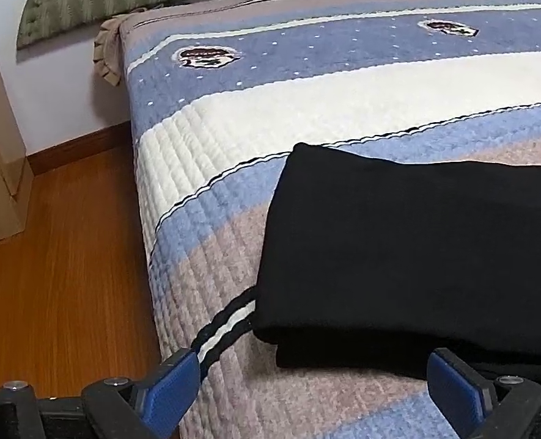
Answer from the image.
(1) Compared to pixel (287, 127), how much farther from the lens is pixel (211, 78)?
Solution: I'd say 17.8 cm.
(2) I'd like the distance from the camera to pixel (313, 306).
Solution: 22.3 cm or so.
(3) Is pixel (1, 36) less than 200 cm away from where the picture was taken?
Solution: Yes
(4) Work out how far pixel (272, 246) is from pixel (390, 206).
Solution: About 8.5 cm, straight-line.
